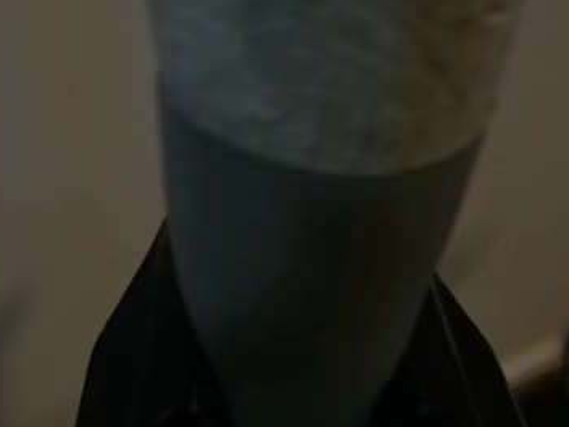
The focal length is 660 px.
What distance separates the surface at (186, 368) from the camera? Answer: 2.5 inches
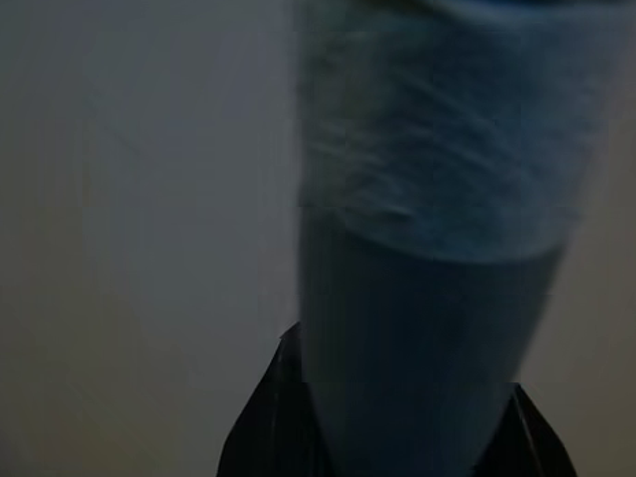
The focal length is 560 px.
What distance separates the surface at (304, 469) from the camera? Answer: 2.4 inches
